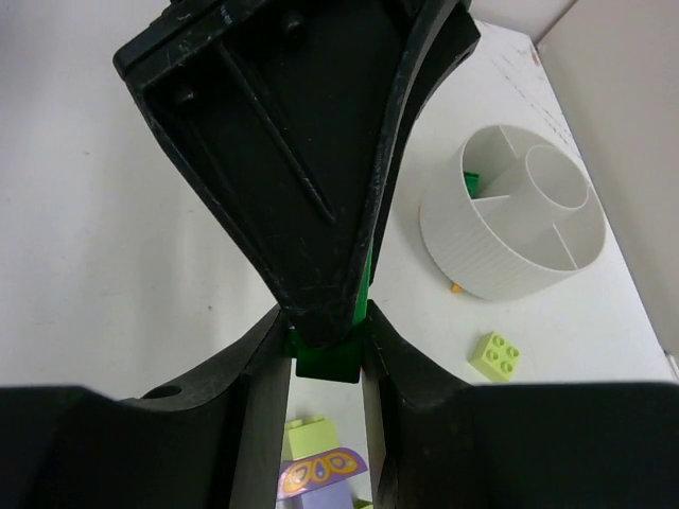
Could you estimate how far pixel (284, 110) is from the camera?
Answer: It's roughly 9.9cm from the lens.
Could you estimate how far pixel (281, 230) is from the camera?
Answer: It's roughly 10.6cm from the lens.
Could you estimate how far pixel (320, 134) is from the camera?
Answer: It's roughly 10.0cm from the lens.
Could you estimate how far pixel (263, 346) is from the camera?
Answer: It's roughly 10.1cm from the lens.
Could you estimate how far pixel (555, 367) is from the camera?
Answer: It's roughly 40.2cm from the lens.
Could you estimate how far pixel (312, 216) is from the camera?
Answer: It's roughly 10.5cm from the lens.
